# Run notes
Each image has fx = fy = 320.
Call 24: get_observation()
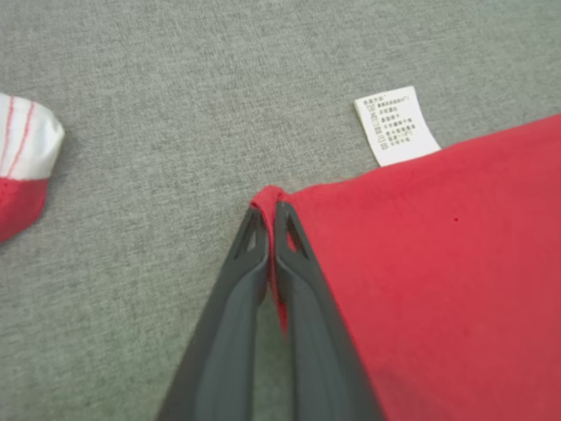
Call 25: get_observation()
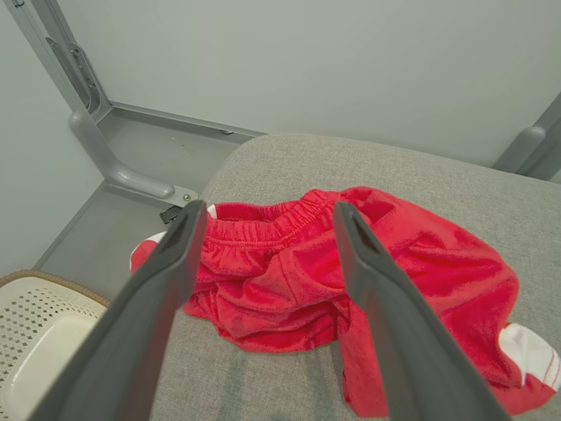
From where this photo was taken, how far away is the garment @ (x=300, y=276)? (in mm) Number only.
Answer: 178
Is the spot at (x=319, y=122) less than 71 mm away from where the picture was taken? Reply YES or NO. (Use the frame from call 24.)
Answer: NO
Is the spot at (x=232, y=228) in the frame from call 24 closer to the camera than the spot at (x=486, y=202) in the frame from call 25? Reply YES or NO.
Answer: YES
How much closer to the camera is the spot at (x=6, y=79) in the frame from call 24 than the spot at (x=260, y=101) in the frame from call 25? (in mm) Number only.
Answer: 581
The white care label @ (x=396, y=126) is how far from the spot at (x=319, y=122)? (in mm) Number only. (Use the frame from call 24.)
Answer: 31
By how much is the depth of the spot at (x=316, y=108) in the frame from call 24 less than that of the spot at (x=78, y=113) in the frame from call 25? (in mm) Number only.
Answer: 420
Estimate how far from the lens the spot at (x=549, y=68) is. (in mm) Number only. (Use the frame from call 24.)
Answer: 148
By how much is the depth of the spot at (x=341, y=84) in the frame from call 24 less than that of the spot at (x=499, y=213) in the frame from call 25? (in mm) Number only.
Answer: 178
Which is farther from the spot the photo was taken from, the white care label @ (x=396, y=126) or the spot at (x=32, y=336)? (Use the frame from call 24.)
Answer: white care label @ (x=396, y=126)
